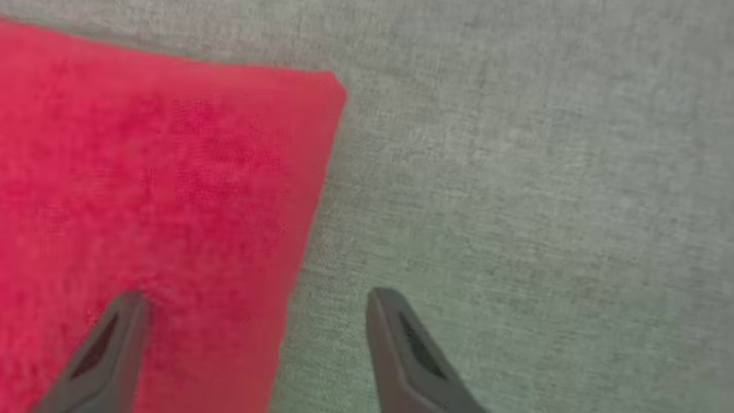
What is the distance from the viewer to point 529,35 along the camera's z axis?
166 mm

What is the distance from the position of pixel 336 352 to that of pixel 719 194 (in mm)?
113

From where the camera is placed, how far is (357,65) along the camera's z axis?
156mm

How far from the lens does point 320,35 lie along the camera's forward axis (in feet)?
0.508

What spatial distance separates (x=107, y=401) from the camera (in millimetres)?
74

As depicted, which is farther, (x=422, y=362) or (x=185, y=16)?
(x=185, y=16)

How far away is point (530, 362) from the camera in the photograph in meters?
0.153

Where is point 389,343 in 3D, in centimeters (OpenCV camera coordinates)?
(0.4, 2.4, 9.9)

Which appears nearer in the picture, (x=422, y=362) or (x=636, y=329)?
(x=422, y=362)

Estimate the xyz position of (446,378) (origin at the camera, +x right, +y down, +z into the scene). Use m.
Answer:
(0.012, 0.027, 0.090)

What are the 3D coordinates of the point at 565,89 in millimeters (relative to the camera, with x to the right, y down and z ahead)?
(54, -33, 166)

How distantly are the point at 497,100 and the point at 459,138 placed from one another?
16 mm

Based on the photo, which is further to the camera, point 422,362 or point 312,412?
point 312,412

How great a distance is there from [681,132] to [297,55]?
0.108 metres

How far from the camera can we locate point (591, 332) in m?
0.157

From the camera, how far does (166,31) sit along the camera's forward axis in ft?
0.480

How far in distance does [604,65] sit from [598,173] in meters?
0.031

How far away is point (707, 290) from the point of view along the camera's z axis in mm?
163

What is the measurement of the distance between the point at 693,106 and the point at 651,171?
23 mm

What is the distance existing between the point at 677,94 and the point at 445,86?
0.213 ft

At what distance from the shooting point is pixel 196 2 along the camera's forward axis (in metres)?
0.149
